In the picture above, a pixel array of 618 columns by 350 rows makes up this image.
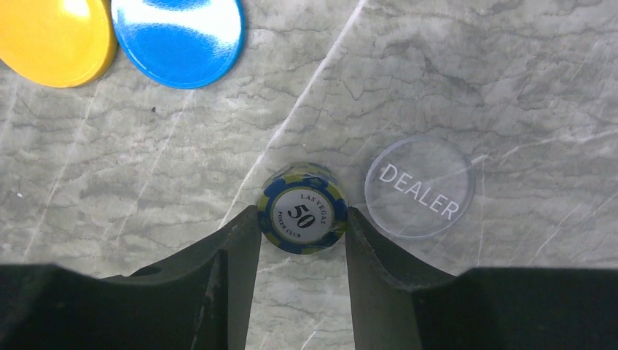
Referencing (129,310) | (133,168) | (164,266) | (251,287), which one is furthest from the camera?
(133,168)

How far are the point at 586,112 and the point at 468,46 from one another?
2.45 inches

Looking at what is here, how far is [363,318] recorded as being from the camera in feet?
0.30

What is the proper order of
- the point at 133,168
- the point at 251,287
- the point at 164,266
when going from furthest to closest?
the point at 133,168 → the point at 251,287 → the point at 164,266

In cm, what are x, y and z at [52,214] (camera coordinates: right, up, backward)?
(-12.9, -2.0, -15.4)

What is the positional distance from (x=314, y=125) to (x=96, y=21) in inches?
3.69

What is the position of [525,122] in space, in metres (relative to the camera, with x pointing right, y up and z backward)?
(0.093, 0.022, -0.139)

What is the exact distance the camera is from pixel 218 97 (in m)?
0.14

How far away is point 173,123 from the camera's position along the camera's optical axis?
0.455 ft

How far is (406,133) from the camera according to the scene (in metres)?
0.14

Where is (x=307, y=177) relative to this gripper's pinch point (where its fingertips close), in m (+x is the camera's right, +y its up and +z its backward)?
(0.003, 0.017, 0.016)

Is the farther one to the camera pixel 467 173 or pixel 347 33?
pixel 467 173

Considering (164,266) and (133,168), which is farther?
(133,168)

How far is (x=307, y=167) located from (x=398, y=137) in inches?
1.68

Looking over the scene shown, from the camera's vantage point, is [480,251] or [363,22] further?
[480,251]

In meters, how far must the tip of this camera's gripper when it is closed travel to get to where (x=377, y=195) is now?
0.04

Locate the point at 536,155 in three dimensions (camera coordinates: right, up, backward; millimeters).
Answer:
(102, 8, -144)

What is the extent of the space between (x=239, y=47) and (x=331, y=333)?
0.16m

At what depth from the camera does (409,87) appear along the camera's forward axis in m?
0.13

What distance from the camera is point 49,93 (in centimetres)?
13.4

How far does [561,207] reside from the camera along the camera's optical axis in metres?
0.15

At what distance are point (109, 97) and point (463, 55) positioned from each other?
151 millimetres

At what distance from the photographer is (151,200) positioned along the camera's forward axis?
15.1cm

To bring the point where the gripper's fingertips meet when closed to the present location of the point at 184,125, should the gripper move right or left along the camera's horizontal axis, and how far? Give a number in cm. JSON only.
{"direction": "left", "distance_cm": 5.2}

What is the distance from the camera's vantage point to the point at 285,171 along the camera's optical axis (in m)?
0.14

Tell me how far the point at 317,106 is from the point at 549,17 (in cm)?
9.9

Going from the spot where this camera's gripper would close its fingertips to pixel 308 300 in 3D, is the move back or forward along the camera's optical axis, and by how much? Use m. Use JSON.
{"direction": "forward", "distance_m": 0.022}
